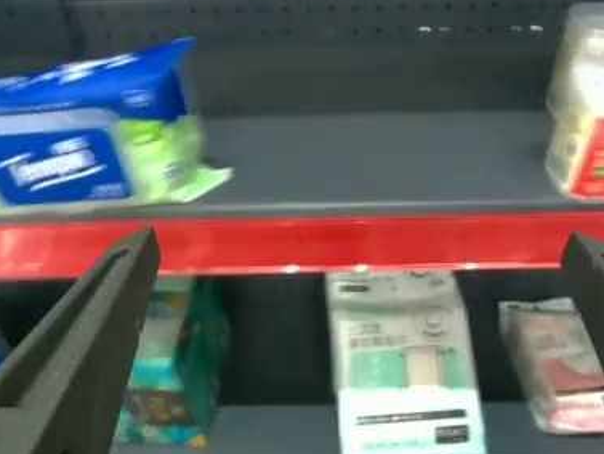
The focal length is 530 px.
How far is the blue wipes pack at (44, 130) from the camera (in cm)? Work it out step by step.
Real size: about 8.5 cm
Endpoints: (40, 73), (51, 204)
Size in pixels = sqrt((51 - 40)^2 + (204 - 73)^2) = 131 px
Depth = focal length * real size / size in pixels = 530 * 8.5 / 131 = 34.4 cm
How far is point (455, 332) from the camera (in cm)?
67.6
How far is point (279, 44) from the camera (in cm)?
56.2
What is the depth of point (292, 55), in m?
0.549
